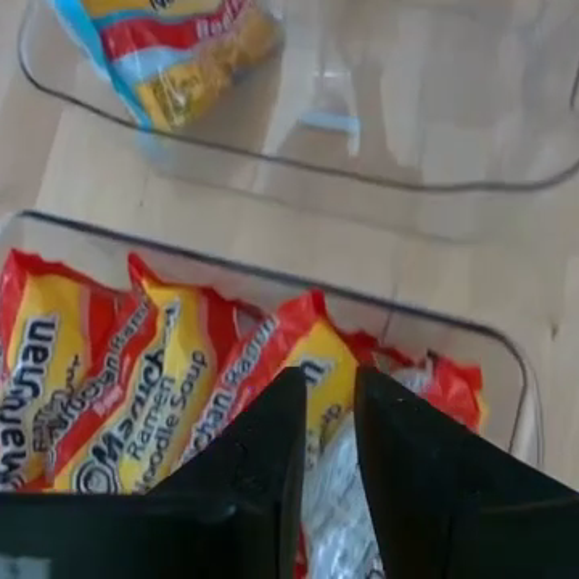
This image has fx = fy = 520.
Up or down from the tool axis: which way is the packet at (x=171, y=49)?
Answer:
Move the gripper up.
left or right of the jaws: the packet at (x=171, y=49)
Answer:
For the packet at (x=171, y=49), it's left.
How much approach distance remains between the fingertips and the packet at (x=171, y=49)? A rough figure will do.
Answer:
20 centimeters or so.
